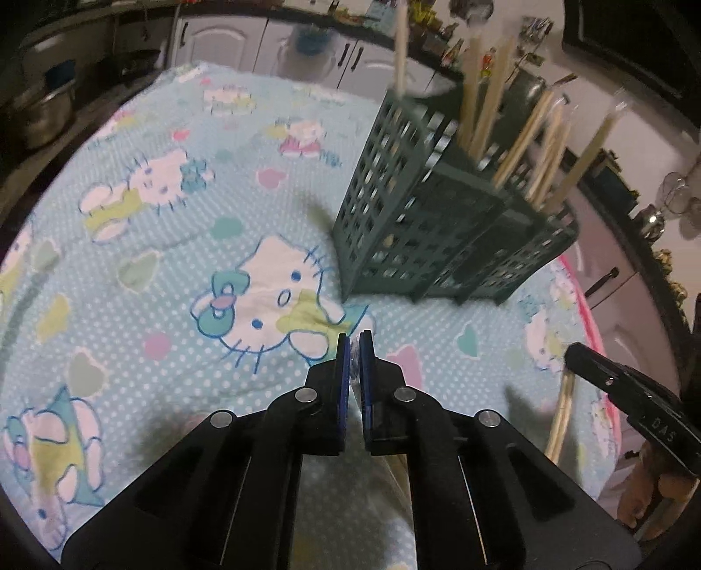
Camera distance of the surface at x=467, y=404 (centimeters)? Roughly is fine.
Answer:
16 centimetres
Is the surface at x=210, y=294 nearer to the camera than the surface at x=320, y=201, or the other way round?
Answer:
The surface at x=210, y=294
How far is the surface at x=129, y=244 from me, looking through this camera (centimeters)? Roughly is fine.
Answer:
14 centimetres
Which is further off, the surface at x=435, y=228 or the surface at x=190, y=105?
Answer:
The surface at x=190, y=105
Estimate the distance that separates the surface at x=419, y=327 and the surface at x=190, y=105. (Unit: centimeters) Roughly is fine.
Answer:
39 centimetres
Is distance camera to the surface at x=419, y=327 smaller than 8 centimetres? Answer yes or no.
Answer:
No
